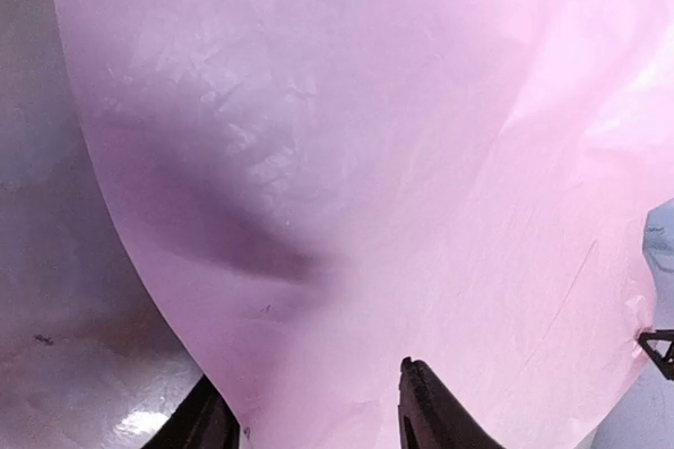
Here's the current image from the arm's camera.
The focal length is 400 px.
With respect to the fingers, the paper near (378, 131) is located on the right.
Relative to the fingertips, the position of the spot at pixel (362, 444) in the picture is lower.
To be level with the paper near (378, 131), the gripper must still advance 59 millimetres.
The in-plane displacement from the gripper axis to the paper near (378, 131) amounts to 20 millimetres to the right and 46 millimetres up.
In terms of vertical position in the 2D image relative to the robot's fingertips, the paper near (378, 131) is further up.
